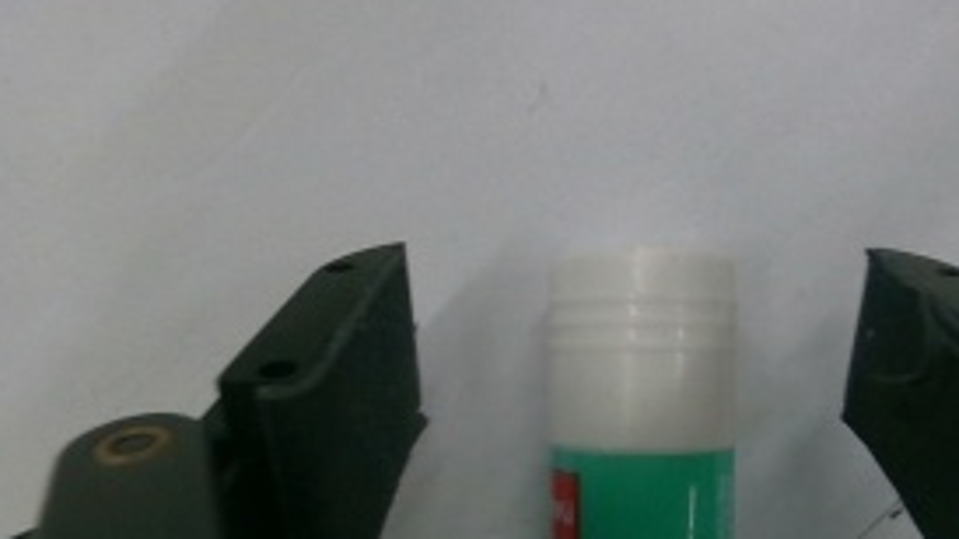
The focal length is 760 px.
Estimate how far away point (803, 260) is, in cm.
11.6
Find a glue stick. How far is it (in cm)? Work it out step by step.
Pixel: (642, 533)
Edge pixels: (551, 523), (733, 523)
Apparent span = 733 - 551 = 182 px
Actual span ≈ 2.3 cm
Distance from the camera = focal length · actual span / apparent span = 760 · 2.3 / 182 = 9.6 cm
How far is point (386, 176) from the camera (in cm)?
11.7
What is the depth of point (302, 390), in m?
0.070
